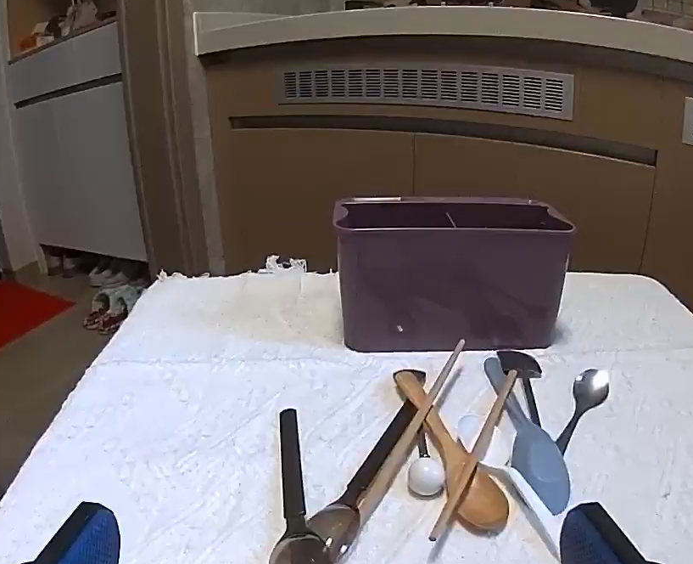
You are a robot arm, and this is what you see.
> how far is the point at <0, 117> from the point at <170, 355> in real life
2097 millimeters
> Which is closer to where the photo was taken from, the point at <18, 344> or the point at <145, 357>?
The point at <145, 357>
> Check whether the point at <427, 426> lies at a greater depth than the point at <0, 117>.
No
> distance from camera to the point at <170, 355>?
426 millimeters
